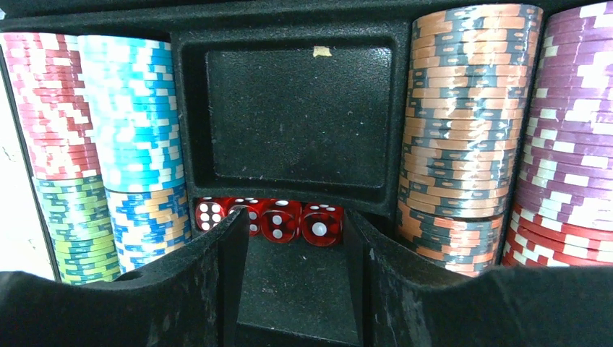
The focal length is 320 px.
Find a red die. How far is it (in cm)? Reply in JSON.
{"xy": [322, 216], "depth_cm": 14.6}
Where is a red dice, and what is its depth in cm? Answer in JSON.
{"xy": [254, 204], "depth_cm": 15.5}
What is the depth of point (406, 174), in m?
0.120
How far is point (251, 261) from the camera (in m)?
0.184
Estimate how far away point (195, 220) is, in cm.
16.4
